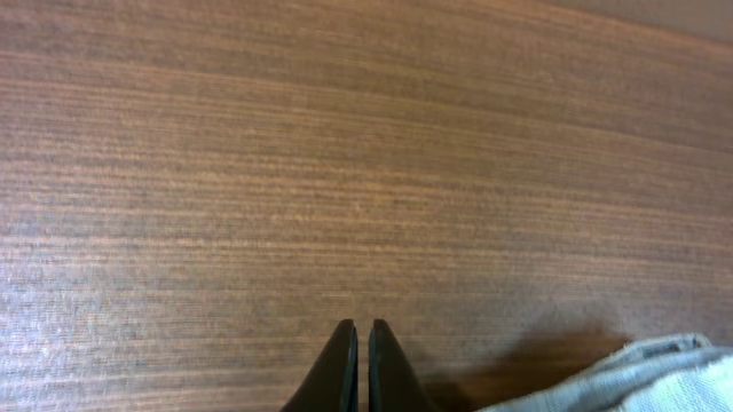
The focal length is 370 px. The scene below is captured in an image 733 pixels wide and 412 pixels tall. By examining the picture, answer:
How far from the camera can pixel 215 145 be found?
0.465 feet

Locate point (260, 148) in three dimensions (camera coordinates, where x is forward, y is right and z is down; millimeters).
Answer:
(145, -42, -23)

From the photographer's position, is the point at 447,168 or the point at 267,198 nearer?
the point at 267,198

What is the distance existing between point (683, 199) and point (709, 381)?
89 mm

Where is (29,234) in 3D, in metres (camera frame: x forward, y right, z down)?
(0.115, -0.106, 0.008)

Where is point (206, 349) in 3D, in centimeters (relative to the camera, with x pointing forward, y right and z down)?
(11.3, -4.9, 4.4)

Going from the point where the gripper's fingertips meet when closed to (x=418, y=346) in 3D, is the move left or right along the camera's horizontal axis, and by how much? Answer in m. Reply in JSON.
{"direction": "right", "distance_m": 0.018}

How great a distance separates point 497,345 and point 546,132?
10.9 cm

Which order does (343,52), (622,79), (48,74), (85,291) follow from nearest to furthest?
(85,291), (48,74), (343,52), (622,79)

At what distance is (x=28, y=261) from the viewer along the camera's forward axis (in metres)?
0.11

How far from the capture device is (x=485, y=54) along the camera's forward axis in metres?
0.20

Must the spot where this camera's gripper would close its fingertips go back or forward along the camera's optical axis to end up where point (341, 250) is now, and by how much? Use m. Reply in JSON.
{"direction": "forward", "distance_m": 0.040}

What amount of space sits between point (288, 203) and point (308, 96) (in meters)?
0.05

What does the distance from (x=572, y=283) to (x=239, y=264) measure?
0.428ft

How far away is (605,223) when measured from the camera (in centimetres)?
16.9

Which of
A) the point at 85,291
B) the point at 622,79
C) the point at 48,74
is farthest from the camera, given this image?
the point at 622,79

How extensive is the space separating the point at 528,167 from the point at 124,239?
16.5cm

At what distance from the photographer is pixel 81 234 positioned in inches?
4.66

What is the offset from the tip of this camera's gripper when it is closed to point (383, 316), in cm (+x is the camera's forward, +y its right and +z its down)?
(3.4, 0.6, 0.4)

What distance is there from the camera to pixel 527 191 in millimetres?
166

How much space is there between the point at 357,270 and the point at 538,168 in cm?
10.1

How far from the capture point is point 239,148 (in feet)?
0.47

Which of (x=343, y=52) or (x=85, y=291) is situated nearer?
(x=85, y=291)

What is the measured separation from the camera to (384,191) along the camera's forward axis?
0.491 ft

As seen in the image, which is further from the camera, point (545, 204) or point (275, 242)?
point (545, 204)

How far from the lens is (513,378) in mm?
130

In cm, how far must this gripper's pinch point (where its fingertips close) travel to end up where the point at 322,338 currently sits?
3.1
